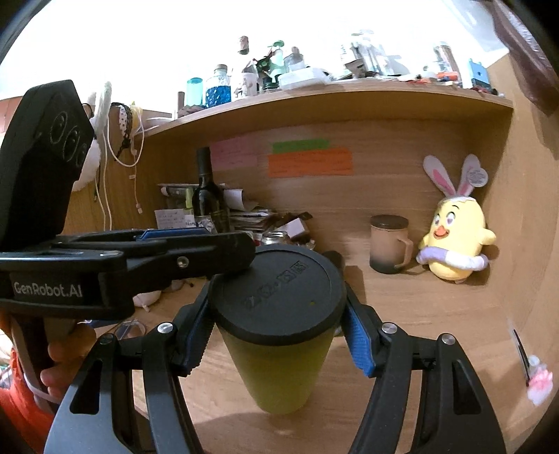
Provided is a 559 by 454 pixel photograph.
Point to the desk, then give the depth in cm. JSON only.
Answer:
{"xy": [437, 314], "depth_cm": 26.7}

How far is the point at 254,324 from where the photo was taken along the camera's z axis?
79 millimetres

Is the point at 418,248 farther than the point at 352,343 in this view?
Yes

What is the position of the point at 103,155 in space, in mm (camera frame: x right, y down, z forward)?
(-350, -154, 313)

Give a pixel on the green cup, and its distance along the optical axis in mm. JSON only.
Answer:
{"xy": [280, 363], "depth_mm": 83}

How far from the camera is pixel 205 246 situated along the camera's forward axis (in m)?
0.090

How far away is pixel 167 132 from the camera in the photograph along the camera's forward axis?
377 mm

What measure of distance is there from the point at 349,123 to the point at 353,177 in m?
0.132

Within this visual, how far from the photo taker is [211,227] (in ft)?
1.338

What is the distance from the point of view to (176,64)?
537 mm

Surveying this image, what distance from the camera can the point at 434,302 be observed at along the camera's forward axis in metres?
0.298

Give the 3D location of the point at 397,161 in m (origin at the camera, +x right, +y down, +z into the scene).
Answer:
(0.284, -0.165, 0.429)

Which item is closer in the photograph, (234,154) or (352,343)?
(352,343)

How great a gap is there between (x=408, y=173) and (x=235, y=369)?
0.520 m

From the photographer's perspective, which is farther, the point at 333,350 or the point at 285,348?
the point at 333,350

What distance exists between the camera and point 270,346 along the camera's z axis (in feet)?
0.244

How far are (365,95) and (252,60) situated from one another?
0.743 feet

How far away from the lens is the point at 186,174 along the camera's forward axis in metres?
0.597
